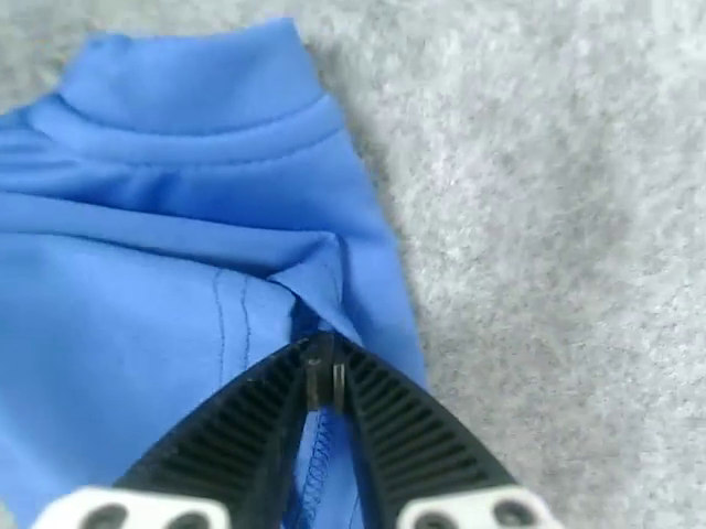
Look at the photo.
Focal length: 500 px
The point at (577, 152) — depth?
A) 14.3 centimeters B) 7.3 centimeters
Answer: A)
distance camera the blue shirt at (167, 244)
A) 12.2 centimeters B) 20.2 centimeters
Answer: A)
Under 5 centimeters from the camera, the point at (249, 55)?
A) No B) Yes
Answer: A)
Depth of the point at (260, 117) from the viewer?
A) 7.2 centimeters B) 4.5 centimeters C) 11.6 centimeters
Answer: C)
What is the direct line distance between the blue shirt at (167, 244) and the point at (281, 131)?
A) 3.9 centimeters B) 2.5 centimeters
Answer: A)
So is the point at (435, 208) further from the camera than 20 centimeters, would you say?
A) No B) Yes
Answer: A)
